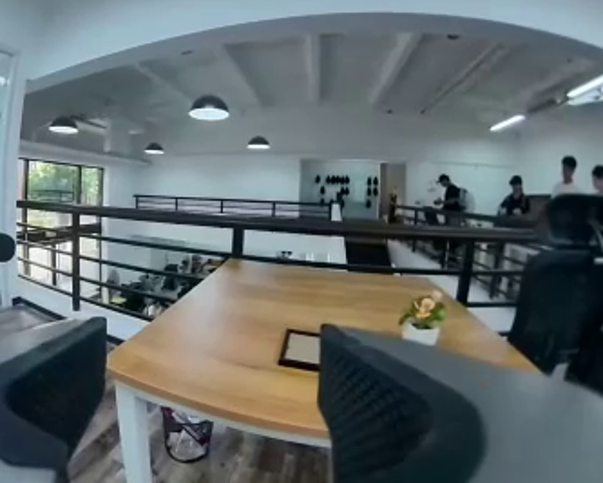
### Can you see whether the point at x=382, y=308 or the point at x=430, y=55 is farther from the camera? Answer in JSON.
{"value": "point at x=430, y=55"}

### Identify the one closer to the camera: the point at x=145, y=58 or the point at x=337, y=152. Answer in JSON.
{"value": "point at x=145, y=58"}

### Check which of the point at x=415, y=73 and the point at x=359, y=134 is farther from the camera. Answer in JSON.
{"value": "point at x=359, y=134"}

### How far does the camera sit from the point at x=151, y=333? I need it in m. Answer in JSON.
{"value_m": 0.60}

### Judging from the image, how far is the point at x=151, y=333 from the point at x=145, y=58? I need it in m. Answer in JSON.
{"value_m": 1.91}

